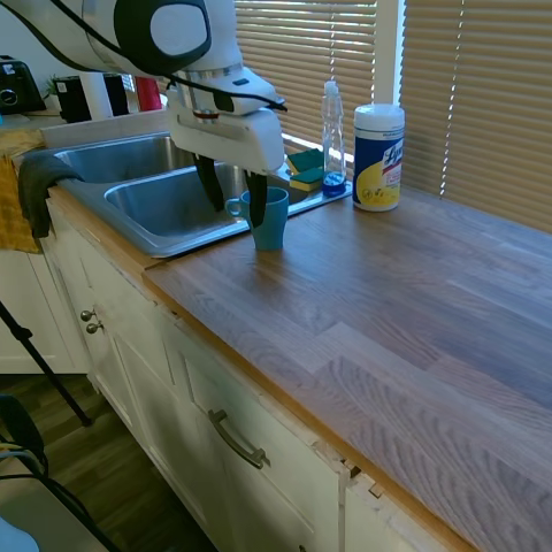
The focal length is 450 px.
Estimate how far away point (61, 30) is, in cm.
46.6
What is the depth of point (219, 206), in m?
0.710
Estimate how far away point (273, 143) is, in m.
0.565
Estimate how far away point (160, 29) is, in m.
0.439
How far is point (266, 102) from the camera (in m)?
0.548
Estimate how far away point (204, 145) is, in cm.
62.9
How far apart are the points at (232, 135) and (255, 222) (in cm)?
13.0
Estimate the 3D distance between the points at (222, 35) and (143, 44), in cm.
11.4
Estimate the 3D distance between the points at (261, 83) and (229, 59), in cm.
4.5
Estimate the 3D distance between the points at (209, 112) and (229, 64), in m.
0.062
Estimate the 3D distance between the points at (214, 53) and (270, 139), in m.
0.113
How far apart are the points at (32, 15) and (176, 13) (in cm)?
15.0
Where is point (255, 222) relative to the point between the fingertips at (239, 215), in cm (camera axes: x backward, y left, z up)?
3.6, -3.2, -1.5
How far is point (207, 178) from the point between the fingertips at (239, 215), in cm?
7.1
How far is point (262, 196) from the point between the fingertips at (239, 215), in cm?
7.2
